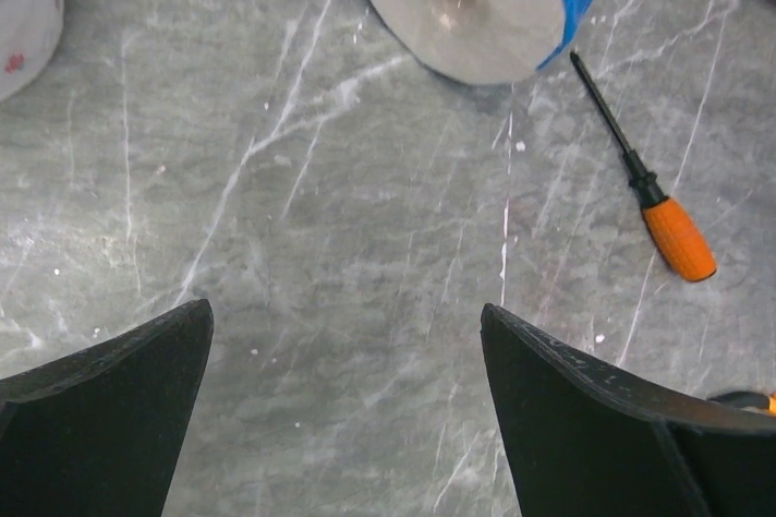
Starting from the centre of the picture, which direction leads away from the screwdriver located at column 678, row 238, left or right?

left

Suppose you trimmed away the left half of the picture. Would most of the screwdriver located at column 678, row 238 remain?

yes

